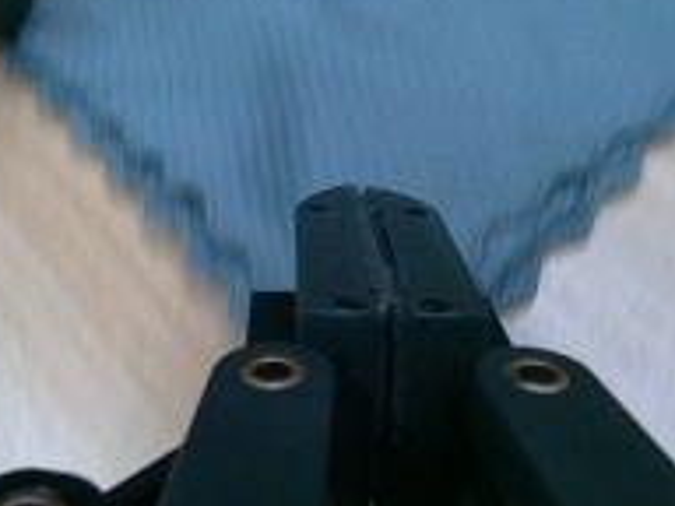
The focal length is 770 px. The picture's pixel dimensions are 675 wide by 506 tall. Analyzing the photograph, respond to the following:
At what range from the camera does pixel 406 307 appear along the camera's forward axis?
0.244 feet

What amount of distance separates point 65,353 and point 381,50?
0.083 m

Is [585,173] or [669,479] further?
[585,173]

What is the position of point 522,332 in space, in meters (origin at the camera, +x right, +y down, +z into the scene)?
(0.028, 0.012, 0.121)

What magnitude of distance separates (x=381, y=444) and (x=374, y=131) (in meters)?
0.070

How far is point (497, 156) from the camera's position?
130 mm

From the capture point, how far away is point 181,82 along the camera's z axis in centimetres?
15.2

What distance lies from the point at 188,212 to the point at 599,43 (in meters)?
0.085

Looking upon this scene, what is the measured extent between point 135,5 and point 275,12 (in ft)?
0.107

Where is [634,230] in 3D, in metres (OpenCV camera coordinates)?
(0.049, -0.004, 0.128)

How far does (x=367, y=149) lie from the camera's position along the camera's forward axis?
133 mm

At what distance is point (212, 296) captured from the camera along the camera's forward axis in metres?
0.128

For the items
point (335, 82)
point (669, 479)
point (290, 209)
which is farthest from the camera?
point (335, 82)

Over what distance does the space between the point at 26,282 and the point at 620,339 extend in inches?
3.94

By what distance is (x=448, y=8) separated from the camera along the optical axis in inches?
6.17

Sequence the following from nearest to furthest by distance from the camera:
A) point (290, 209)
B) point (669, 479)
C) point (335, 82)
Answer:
point (669, 479), point (290, 209), point (335, 82)

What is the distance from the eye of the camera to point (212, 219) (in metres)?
0.129

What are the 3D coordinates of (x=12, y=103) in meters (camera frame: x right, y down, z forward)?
(-0.069, -0.032, 0.157)

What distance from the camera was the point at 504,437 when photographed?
65 mm

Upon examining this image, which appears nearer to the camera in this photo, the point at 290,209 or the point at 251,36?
the point at 290,209

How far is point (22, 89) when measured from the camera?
6.23 inches

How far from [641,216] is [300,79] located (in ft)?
0.218

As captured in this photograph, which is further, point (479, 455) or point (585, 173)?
point (585, 173)
